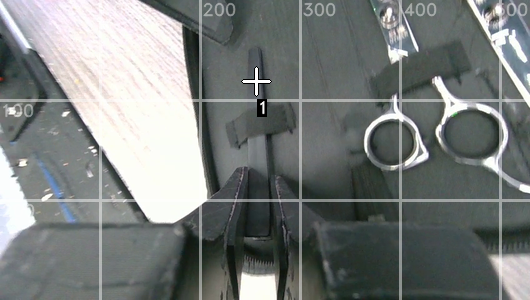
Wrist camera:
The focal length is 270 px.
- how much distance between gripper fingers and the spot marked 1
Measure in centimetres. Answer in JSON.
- {"estimate_cm": 6.3}
